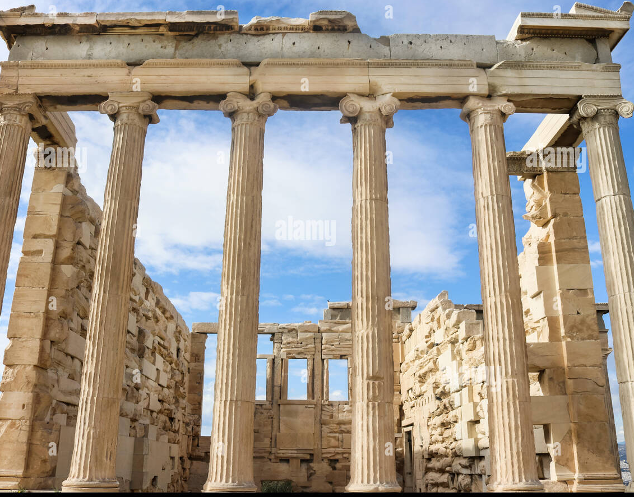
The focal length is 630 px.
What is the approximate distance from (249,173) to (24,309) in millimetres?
5909

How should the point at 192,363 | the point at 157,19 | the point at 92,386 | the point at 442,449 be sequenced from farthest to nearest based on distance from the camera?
the point at 192,363 → the point at 442,449 → the point at 157,19 → the point at 92,386

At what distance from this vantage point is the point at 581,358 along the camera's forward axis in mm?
14809

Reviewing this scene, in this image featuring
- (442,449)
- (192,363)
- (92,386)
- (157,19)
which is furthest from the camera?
(192,363)

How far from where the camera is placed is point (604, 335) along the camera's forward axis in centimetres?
2304

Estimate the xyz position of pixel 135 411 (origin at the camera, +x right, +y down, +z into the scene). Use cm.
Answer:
(-479, 430, 1648)

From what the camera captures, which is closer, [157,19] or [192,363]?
[157,19]

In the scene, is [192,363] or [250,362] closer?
[250,362]

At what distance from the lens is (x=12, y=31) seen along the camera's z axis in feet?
47.0

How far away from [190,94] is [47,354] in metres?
6.54

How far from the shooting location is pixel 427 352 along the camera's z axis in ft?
64.5

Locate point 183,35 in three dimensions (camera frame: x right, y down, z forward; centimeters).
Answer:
(-305, -485, 1438)

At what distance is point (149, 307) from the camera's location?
18501 millimetres

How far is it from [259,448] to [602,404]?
13554 millimetres

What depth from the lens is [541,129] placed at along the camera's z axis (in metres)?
16.9

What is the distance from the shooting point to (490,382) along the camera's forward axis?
40.3ft

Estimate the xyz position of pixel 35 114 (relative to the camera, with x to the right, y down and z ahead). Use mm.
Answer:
(-6345, -3013, 14116)

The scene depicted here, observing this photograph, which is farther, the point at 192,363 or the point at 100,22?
the point at 192,363

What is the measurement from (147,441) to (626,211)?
13136 mm

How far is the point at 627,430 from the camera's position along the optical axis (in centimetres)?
1229

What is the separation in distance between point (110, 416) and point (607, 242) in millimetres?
10674

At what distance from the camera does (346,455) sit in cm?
2405

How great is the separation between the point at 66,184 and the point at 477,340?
10608 millimetres
